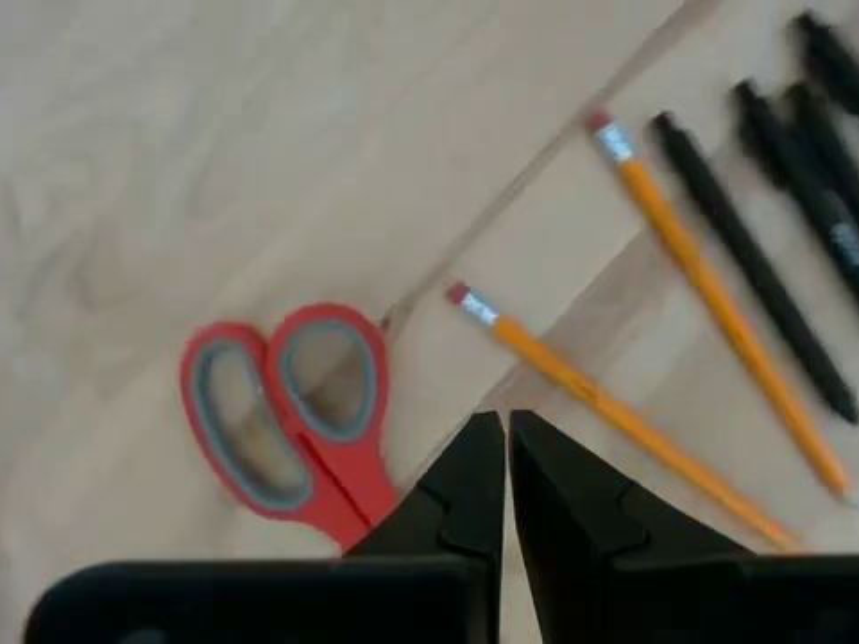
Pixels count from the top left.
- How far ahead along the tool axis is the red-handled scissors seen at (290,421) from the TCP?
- about 7.2 centimetres
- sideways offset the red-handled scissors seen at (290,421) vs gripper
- left by 6.2 centimetres
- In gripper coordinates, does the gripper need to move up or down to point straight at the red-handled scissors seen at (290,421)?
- down
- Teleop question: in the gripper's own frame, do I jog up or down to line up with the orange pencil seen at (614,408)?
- down
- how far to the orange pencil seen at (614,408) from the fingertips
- about 12.0 centimetres
